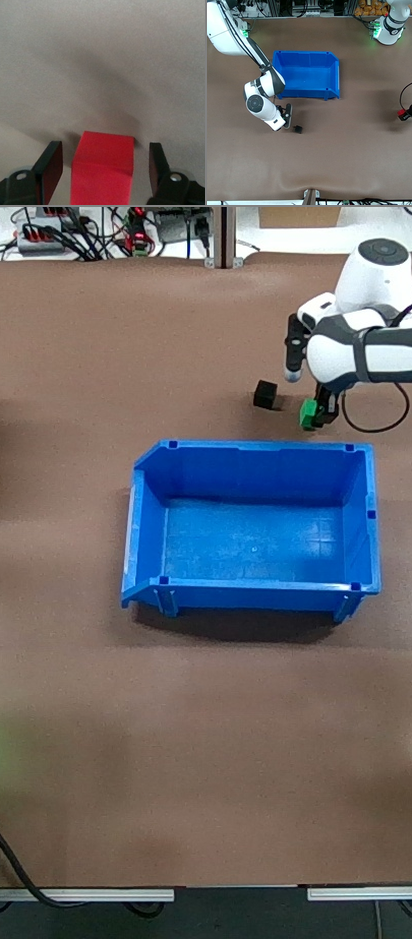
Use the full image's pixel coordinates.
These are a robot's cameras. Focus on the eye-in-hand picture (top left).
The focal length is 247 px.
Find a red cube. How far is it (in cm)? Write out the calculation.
Position in the image: (103, 180)
Opposite edges: (71, 169), (132, 177)
Size in pixels = √((132 - 71)² + (177 - 169)²) = 62 px
Actual size ≈ 3.4 cm
Depth = focal length × actual size / size in pixels = 247 × 3.4 / 62 = 13.5 cm
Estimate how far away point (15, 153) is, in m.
0.165
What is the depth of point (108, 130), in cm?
15.9
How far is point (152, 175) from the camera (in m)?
0.140
